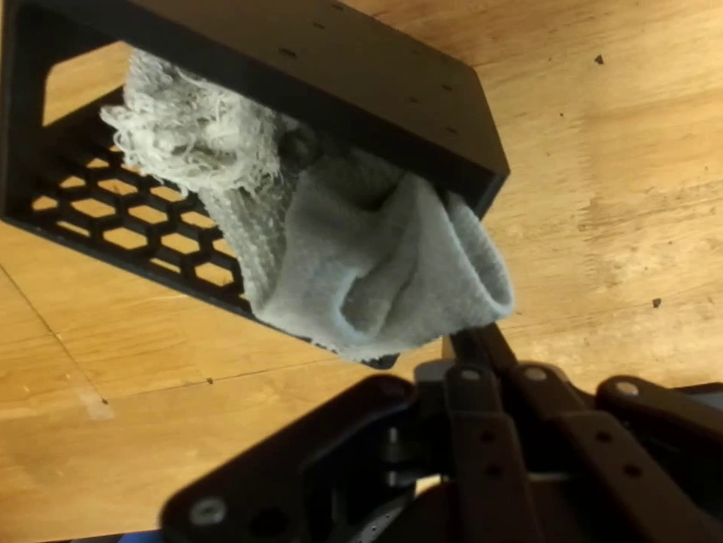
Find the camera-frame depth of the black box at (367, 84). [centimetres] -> Approximately 16.4 centimetres.
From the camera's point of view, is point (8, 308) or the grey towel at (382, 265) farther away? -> I'd go with point (8, 308).
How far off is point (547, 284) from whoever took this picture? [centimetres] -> 31.7 centimetres or so.
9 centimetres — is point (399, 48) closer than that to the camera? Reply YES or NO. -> NO.
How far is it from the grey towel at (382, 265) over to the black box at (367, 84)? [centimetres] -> ~5.4 centimetres
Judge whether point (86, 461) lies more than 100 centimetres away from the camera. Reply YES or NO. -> NO.
